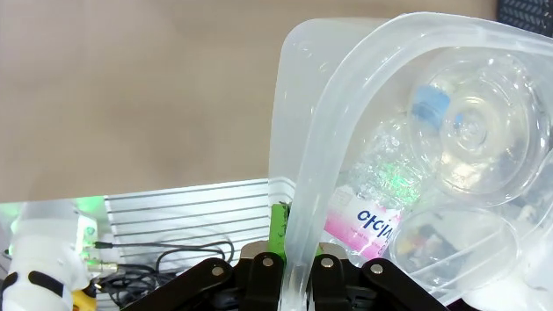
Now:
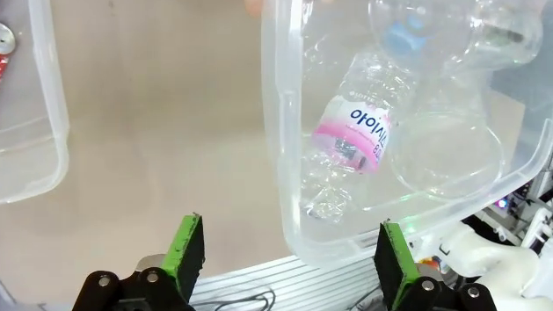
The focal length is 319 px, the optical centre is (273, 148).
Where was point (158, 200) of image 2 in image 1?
[92, 59]
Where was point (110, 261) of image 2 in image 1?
[23, 147]
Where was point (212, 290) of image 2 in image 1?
[159, 231]
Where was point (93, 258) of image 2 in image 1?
[4, 141]
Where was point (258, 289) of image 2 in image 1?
[213, 237]
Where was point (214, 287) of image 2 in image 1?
[161, 227]
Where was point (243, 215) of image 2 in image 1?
[199, 101]
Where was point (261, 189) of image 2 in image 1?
[228, 66]
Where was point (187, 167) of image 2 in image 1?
[136, 15]
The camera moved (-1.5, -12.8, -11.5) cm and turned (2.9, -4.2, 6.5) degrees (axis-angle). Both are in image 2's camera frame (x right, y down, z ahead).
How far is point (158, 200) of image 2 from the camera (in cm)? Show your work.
In image 1: (92, 59)
Lens distortion: too large to triangulate
Depth by eye ≈ 41.3 cm
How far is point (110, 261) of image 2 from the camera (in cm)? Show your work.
In image 1: (23, 147)
Lens distortion: too large to triangulate
Depth by eye ≈ 42.5 cm
